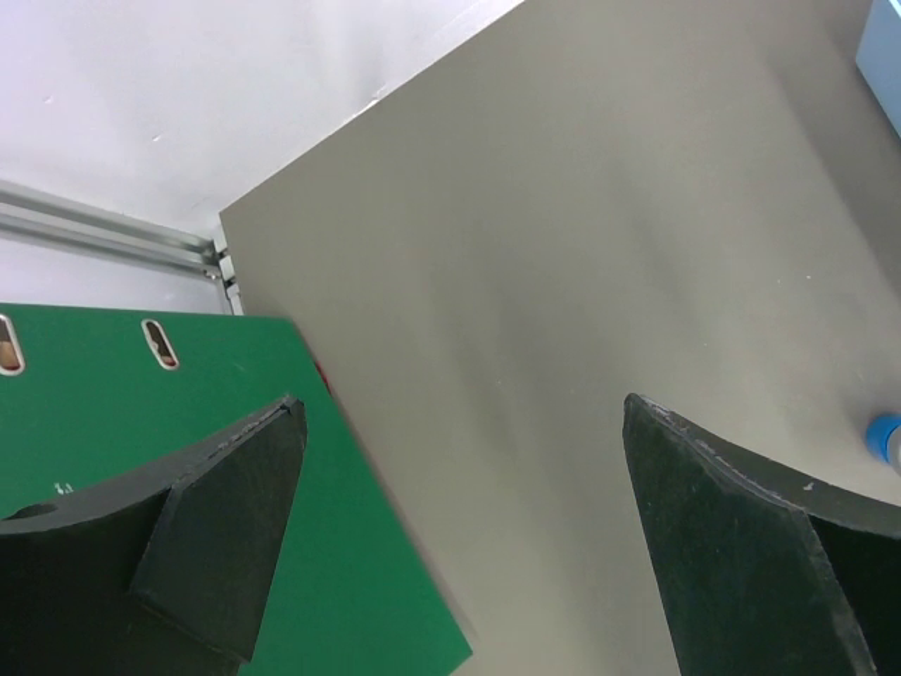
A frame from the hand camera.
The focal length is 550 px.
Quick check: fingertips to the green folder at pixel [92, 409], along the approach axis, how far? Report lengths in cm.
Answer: Roughly 6.9 centimeters
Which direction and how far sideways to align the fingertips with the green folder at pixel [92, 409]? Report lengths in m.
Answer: Left: 0.189 meters
